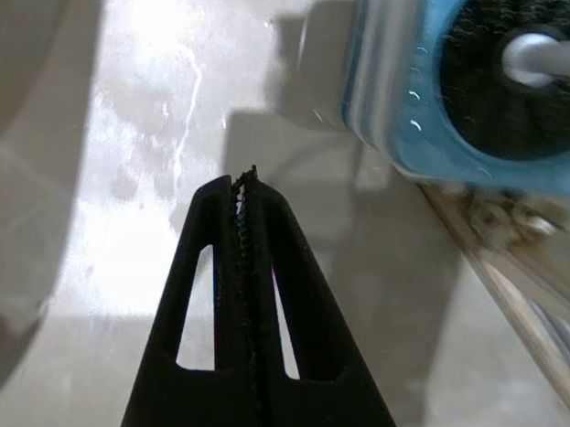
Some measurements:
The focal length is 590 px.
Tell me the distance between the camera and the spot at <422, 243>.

42.9 centimetres

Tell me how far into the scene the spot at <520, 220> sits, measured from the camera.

36.4 centimetres

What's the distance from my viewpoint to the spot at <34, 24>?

36.3 centimetres

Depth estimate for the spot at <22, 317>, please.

41.6 centimetres

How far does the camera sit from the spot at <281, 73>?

39.0 centimetres

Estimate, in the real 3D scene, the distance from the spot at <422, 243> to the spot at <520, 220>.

7.8 centimetres

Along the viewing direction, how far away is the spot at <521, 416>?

47.3 centimetres

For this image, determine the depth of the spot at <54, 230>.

39.8 centimetres

